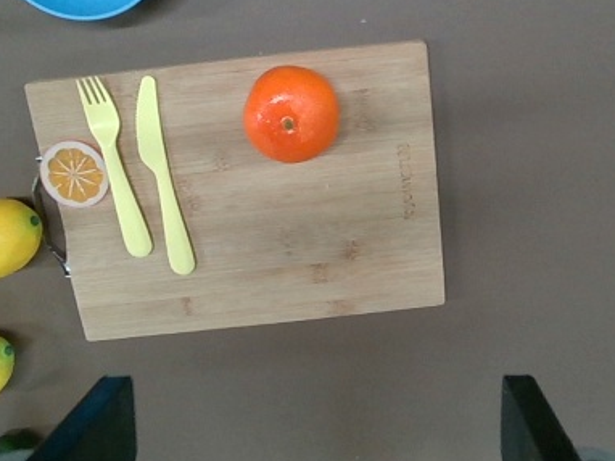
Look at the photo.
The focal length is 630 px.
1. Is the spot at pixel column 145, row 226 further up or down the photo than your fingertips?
up
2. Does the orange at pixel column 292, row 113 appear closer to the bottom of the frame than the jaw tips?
no
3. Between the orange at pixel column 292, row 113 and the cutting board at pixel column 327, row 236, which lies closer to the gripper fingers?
the orange
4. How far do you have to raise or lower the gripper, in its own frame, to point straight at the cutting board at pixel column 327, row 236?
down by 4.3 cm
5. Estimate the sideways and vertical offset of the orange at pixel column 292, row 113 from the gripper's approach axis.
left by 4.0 cm and up by 6.5 cm
